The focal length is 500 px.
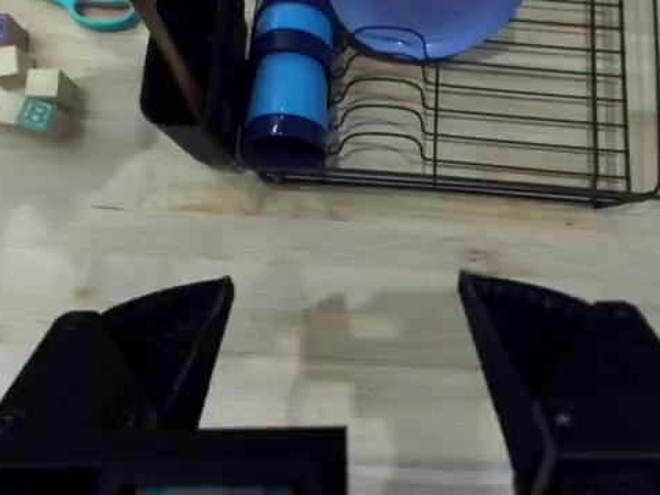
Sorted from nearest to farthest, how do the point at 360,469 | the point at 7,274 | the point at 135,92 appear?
the point at 360,469, the point at 7,274, the point at 135,92

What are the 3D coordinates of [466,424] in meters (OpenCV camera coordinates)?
(0.125, 0.162, 0.461)

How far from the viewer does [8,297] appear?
1.585 feet

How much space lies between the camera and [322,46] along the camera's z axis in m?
0.444

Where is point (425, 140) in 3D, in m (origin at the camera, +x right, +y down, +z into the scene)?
(0.097, -0.109, 0.510)

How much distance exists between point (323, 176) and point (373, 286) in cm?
11.6

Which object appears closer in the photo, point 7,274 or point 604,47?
point 7,274

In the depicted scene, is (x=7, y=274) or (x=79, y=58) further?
(x=79, y=58)

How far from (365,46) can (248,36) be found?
0.121 metres

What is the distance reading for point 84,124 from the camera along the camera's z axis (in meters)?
0.514

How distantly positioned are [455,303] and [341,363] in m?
0.123

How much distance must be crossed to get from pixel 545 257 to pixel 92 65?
50.1cm

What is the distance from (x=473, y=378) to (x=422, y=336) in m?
0.061

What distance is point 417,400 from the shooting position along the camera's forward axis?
18.31 inches

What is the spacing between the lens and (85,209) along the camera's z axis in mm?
499

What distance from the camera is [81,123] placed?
1.688 ft

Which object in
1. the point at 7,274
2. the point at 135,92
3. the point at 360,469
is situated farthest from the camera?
the point at 135,92

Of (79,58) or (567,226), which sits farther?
(79,58)

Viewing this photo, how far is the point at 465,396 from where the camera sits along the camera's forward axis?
0.465 meters

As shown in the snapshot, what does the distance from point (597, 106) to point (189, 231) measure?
43.7 cm

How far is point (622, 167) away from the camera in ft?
1.652

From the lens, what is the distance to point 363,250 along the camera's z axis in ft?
1.608

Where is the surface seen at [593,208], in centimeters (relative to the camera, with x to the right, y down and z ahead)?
(26.3, -3.9, 49.7)
